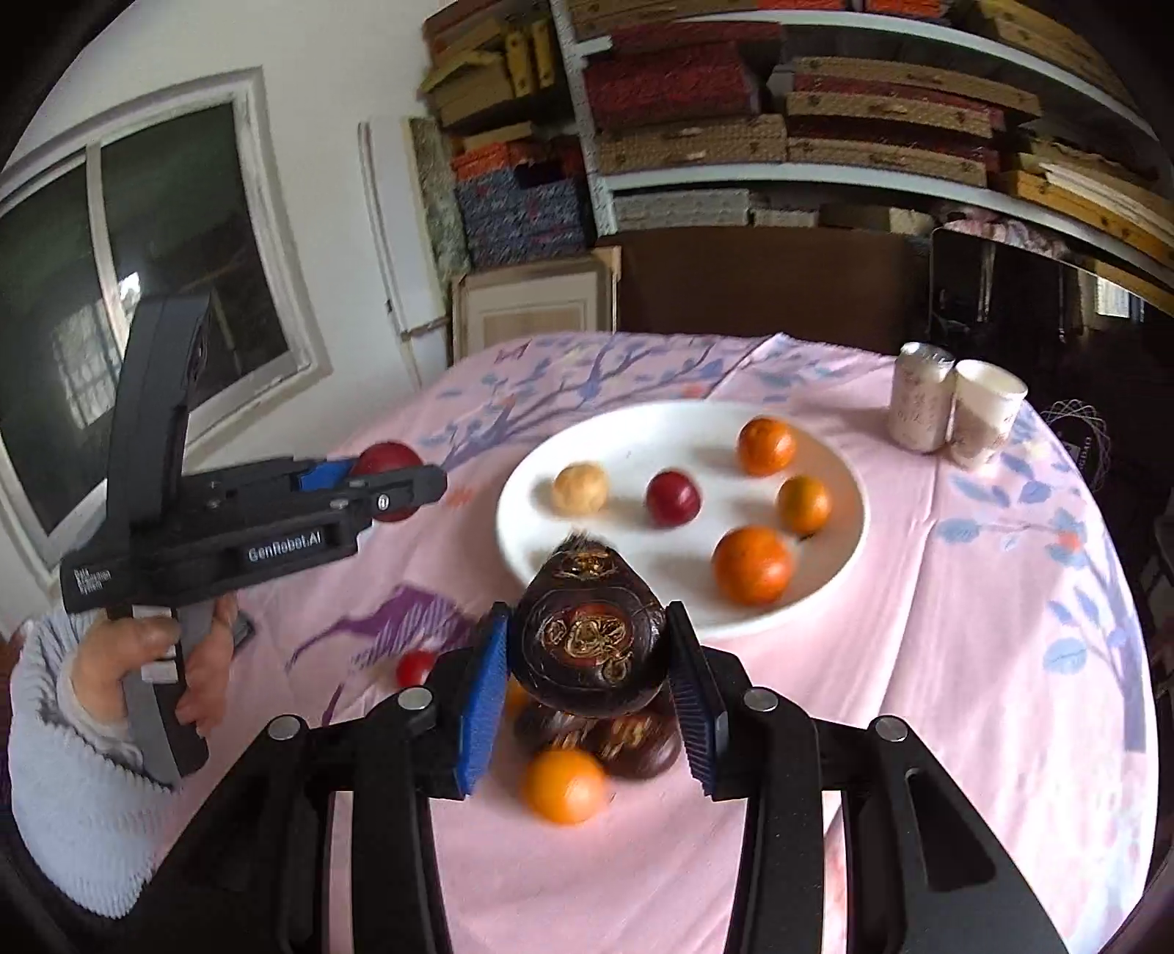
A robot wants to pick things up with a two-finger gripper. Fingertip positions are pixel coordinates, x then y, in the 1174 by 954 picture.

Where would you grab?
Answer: [[642, 498], [713, 534]]

